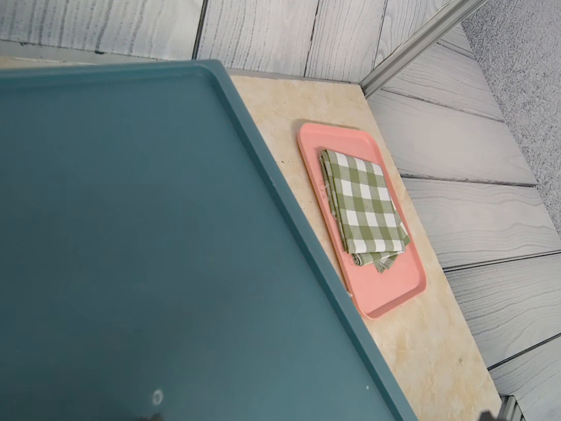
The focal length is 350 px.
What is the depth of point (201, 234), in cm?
13.1
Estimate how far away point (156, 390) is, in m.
0.103
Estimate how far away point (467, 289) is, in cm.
76.5
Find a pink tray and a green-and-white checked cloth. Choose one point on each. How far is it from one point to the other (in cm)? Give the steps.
Pink tray: at (378, 292), depth ≈ 55.1 cm
Green-and-white checked cloth: at (368, 220), depth ≈ 57.2 cm
Gap in the image plane ≈ 10.7 cm
Depth gap = 57.2 − 55.1 = 2.1 cm
Total distance = √(gap in the image plane² + depth gap²) = √(10.7² + 2.1²) = 10.9 cm
